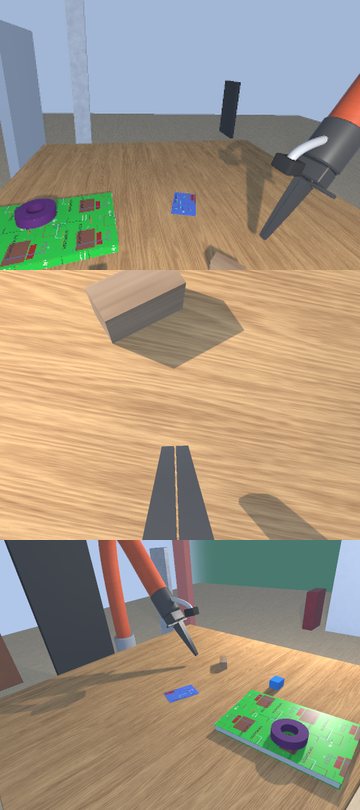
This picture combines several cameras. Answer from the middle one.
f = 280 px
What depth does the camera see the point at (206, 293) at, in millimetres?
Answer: 181 millimetres.
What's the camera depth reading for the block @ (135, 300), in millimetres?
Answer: I'd estimate 148 millimetres.
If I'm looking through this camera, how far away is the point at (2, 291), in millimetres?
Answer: I'd say 171 millimetres.
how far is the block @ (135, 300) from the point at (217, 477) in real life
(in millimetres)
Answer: Around 103 millimetres, point to point.
